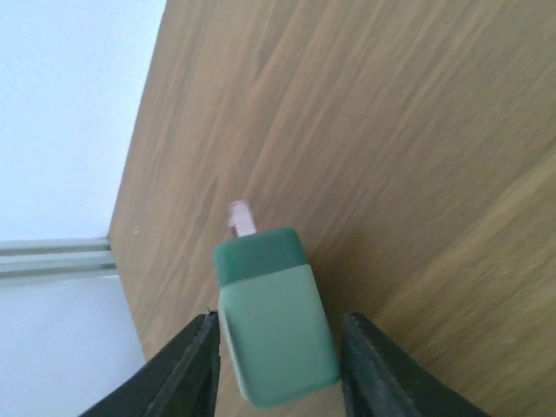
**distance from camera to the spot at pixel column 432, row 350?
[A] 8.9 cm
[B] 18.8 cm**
A

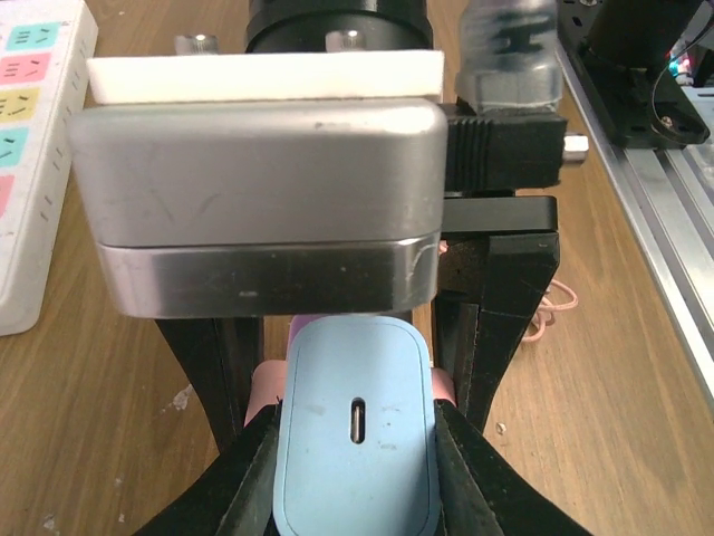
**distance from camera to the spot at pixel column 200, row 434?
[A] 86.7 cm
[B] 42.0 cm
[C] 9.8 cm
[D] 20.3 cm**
D

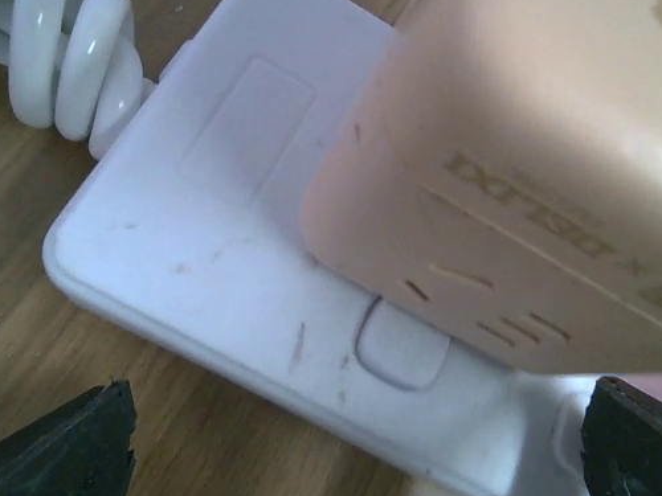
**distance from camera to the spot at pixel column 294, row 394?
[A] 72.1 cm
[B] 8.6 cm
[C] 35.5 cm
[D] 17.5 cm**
B

